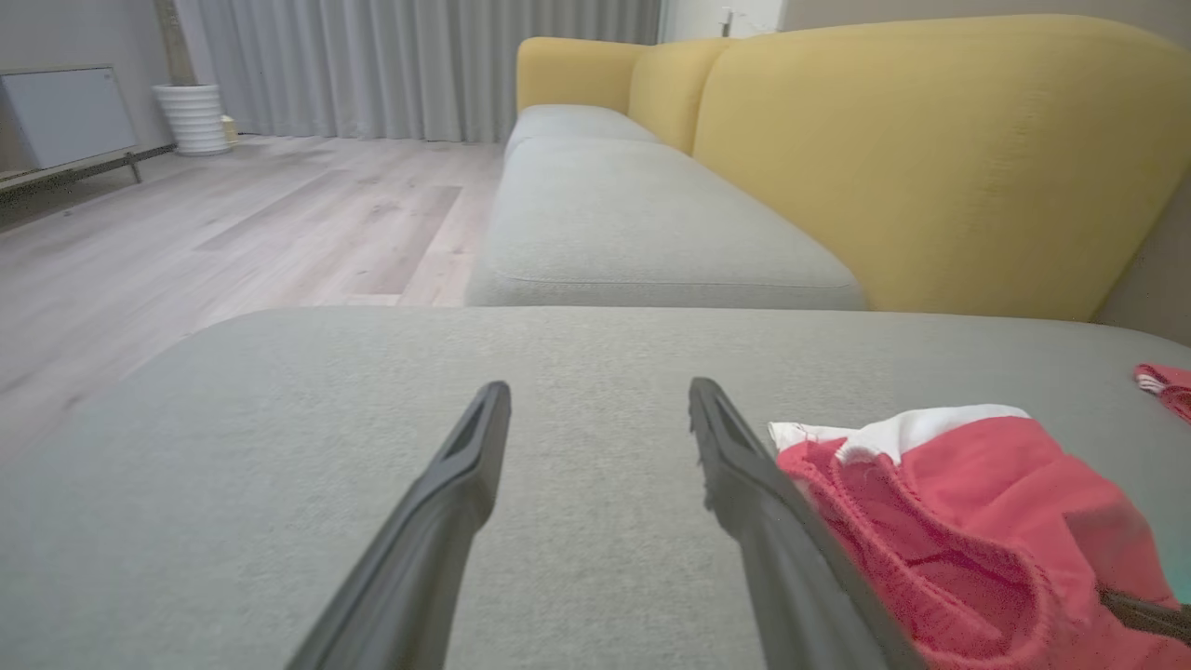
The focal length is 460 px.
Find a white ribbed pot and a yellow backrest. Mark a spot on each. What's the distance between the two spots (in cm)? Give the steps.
White ribbed pot: pixel (193, 117), depth ≈ 246.3 cm
Yellow backrest: pixel (930, 159), depth ≈ 58.2 cm
Offset in the image plane ≈ 294.0 cm
Depth offset = 246.3 - 58.2 = 188.1 cm
Distance = √(offset in the image plane² + depth offset²) = √(294.0² + 188.1²) = 349.0 cm
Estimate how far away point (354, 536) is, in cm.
20.4
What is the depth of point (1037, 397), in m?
0.32
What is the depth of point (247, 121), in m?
3.18
